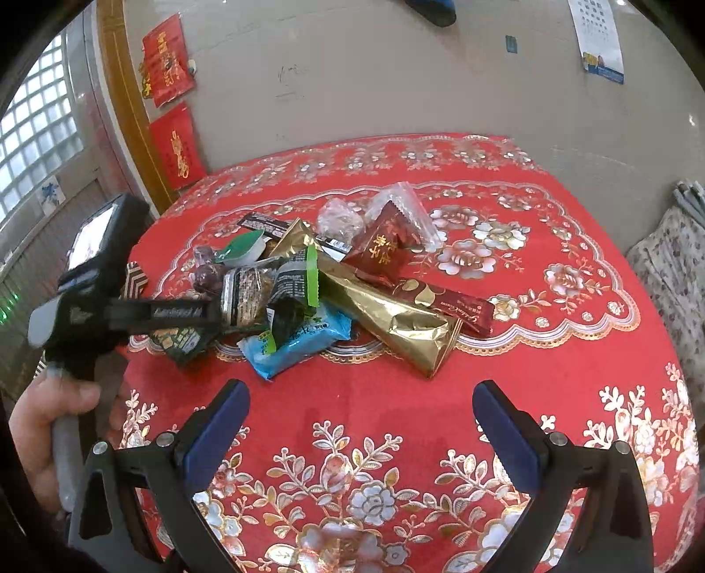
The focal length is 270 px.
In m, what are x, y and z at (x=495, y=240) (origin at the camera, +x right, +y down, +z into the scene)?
(0.143, -0.066, 0.254)

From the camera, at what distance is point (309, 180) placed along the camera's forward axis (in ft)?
1.400

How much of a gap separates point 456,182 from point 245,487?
0.427m

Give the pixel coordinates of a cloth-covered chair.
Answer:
(673, 265)

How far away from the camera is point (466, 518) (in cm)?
10.7

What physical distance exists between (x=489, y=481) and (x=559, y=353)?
0.109 m

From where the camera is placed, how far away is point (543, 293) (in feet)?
0.656

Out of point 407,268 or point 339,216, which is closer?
point 407,268

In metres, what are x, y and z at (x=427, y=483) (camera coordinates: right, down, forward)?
(0.039, 0.103, 0.127)

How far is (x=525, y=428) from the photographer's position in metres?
0.069

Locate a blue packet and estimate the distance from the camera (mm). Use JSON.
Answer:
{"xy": [299, 340], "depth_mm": 184}

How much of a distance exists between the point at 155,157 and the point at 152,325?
82.3cm

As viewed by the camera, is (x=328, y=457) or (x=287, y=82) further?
(x=287, y=82)

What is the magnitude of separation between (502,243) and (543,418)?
0.182 meters

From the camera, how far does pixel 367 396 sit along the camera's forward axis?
17.1cm

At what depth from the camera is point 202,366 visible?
0.203 meters

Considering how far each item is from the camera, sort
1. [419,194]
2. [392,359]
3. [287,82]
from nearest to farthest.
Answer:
[392,359]
[419,194]
[287,82]

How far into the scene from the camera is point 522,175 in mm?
355

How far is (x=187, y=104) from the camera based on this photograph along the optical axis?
48.8 cm

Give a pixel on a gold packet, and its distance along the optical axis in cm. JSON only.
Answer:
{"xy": [396, 318], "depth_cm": 17.8}
